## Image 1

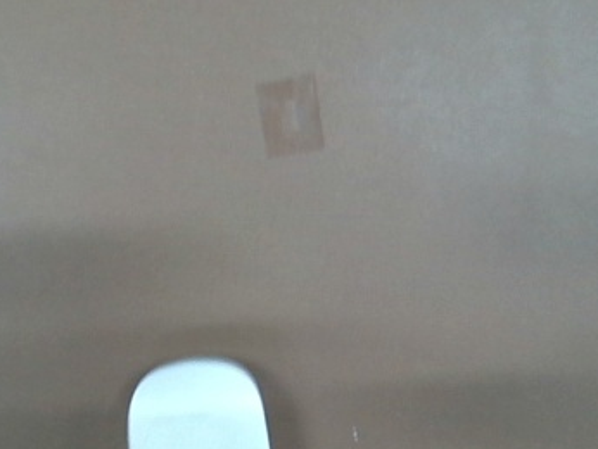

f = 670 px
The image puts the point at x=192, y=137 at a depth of 10.7 inches.
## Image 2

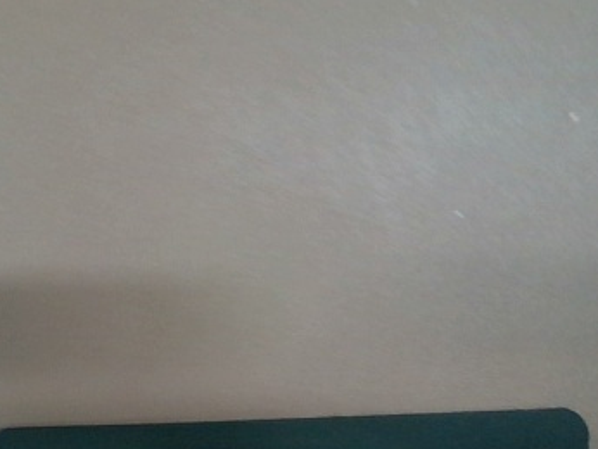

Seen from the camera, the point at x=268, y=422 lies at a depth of 8.6 inches.
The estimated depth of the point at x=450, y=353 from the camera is 9.0 inches.
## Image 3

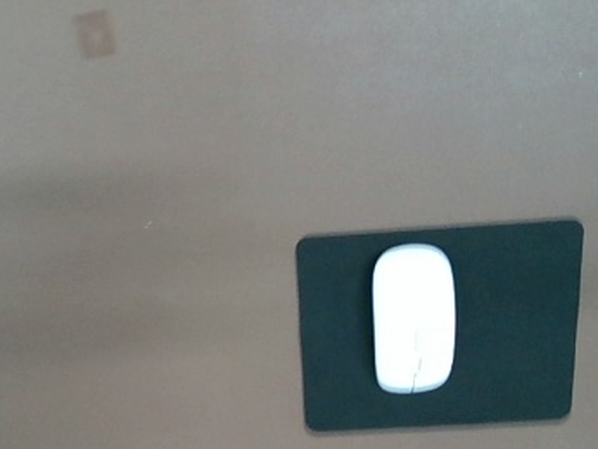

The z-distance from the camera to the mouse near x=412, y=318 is 19.4 inches.
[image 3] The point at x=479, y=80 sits 18.9 inches from the camera.
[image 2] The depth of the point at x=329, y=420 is 8.7 inches.
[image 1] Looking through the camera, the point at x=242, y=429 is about 10.6 inches away.
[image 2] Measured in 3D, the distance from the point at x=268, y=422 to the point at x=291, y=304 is 1.6 inches.
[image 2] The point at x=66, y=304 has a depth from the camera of 8.1 inches.
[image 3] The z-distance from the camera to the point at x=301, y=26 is 18.3 inches.
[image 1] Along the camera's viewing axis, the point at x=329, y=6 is 10.7 inches out.
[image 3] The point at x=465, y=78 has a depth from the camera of 18.9 inches.
